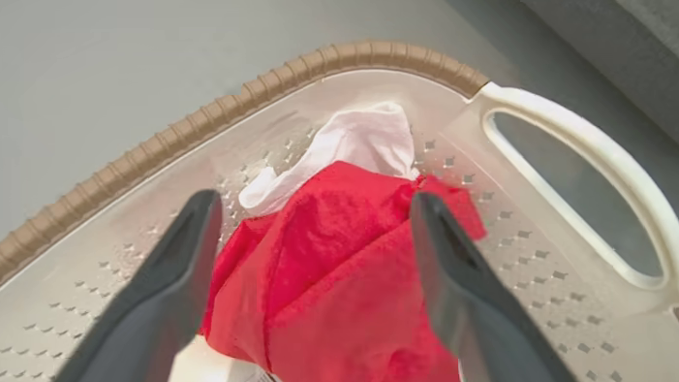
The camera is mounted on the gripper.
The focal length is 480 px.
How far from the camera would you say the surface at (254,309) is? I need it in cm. about 24.0 cm
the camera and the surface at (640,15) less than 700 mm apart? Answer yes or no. yes
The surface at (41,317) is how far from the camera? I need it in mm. about 172 mm
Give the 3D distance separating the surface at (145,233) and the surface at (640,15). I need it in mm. about 299 mm
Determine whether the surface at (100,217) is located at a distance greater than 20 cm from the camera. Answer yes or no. no
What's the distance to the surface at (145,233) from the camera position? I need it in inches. about 7.6 in
